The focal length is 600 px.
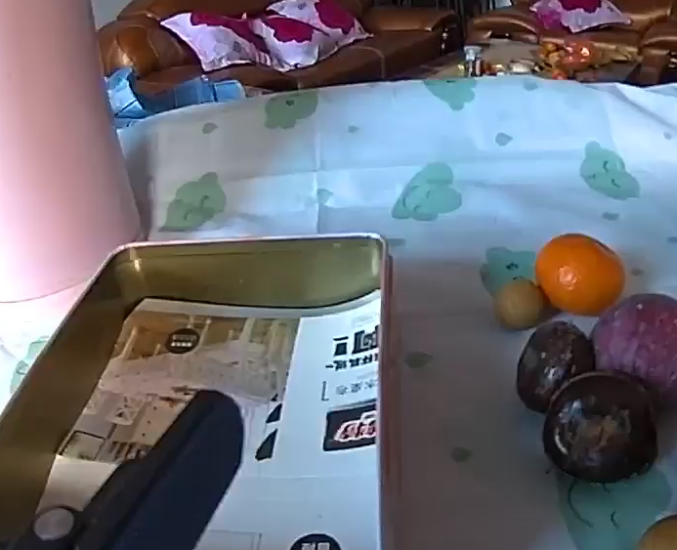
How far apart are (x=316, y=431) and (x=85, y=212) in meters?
0.206

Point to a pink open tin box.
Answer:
(294, 485)

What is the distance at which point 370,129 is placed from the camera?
0.457 meters

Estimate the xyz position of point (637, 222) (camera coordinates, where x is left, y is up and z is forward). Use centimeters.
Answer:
(-20.1, 3.4, 36.8)

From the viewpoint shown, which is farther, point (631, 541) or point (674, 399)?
point (674, 399)

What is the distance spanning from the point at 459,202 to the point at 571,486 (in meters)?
0.248

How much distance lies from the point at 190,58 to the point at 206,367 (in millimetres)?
2352

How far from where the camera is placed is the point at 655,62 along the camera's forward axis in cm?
274.3

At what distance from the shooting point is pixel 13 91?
0.291m

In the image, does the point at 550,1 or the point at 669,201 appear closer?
the point at 669,201

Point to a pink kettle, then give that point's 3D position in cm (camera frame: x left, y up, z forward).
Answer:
(8,114), at (19.4, 8.3, 29.5)

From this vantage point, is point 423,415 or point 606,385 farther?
point 423,415

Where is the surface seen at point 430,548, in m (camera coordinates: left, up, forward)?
(-0.027, -0.095, 0.191)

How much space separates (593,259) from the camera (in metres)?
0.273

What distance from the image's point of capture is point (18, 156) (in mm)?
308

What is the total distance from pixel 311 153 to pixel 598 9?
328.6cm

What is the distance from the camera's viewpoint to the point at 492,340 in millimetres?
284

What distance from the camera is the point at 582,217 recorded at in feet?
1.251

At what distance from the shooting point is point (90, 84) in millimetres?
334
